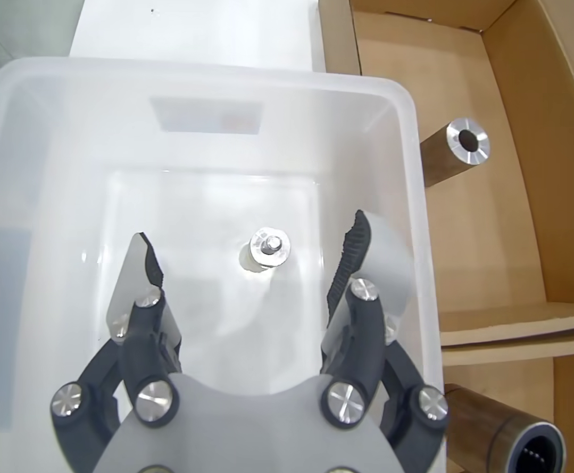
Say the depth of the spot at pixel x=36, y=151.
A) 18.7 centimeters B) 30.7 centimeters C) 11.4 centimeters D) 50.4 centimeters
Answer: C
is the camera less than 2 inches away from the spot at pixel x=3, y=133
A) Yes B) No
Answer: B
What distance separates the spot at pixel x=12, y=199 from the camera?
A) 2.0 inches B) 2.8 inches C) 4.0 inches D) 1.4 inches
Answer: C
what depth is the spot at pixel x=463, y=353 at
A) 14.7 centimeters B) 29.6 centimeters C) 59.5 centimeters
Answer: A
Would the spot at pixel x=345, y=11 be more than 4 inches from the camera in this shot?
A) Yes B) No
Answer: A
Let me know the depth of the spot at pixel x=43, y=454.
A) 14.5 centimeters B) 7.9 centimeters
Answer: A
